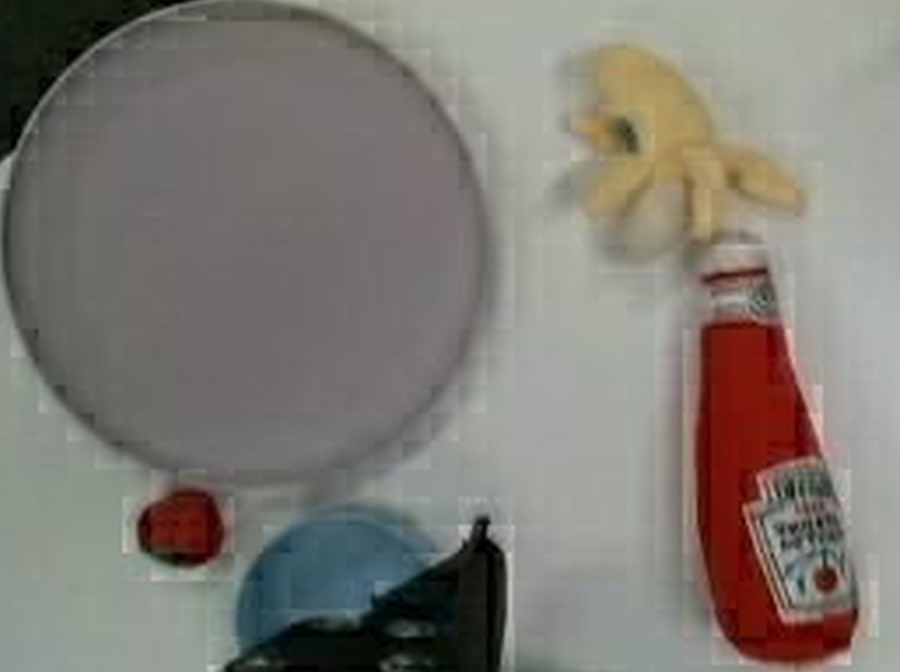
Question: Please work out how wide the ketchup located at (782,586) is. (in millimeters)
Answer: 58 mm, roughly.

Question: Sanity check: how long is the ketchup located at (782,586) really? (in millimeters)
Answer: About 209 mm, I think.

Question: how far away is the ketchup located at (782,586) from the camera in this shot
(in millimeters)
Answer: The depth is 520 mm.

